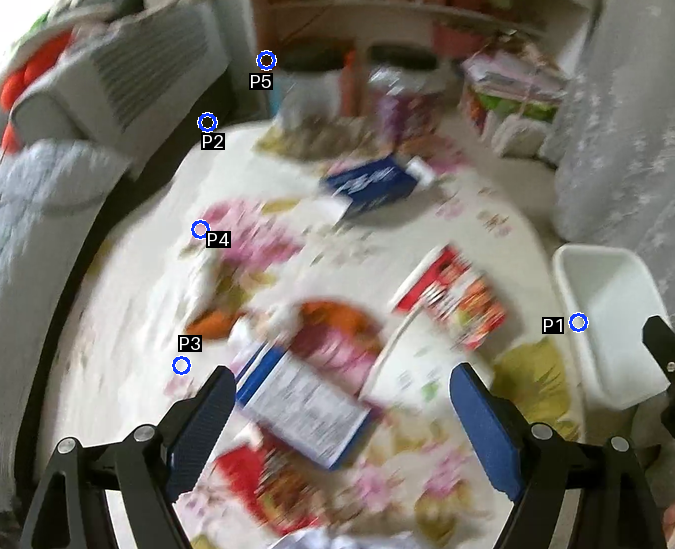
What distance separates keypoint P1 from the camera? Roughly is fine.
26 cm
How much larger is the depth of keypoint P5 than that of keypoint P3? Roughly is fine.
47 cm
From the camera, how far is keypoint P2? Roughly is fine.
86 cm
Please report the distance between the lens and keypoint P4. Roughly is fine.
35 cm
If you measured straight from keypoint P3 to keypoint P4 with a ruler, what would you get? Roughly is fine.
17 cm
